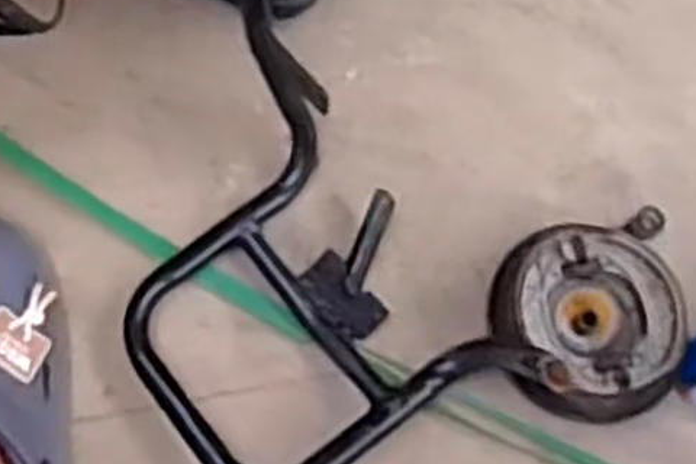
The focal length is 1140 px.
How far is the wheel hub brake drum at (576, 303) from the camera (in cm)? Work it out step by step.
Endpoints: (590, 224), (590, 423)
Real size ≈ 13.0 cm
Size in pixels = 423 − 224 = 199 px
Distance from the camera = focal length × real size / size in pixels = 1140 × 13.0 / 199 = 74.5 cm
